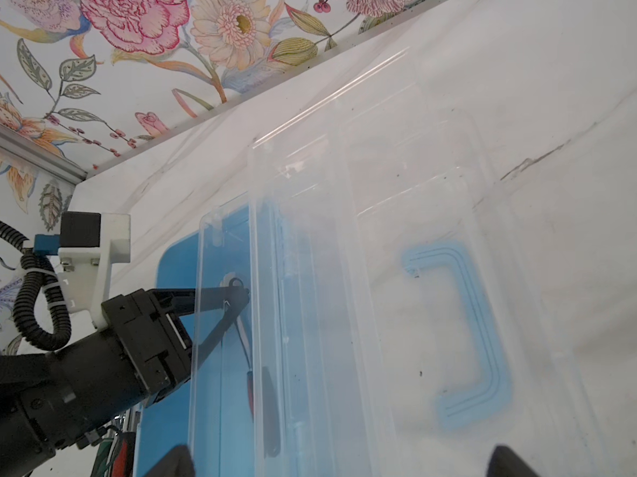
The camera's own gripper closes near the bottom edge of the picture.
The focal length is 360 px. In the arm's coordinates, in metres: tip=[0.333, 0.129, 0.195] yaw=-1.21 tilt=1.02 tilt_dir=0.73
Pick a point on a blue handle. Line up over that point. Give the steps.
Blue handle: at (484, 331)
Where the gripper would land: (473, 459)
Gap right in the picture ≈ 0.020 m
Gap up in the picture ≈ 0.077 m
Picture right, in the arm's axes = (cos(yaw), sin(yaw)) = (cos(-1.21), sin(-1.21)) = (0.353, -0.936)
Picture up, in the arm's axes = (-sin(yaw), cos(yaw)) = (0.936, 0.353)
Move = gap right × picture right + gap up × picture up = 0.020 × (0.353, -0.936) + 0.077 × (0.936, 0.353) = (0.079, 0.008) m
Target = tip + move = (0.333, 0.129) + (0.079, 0.008) = (0.412, 0.137) m
Length of the move = √(0.079² + 0.008²) = 0.079 m
Already lined up (within 0.02 m)? 0.079 ≥ 0.02, so no
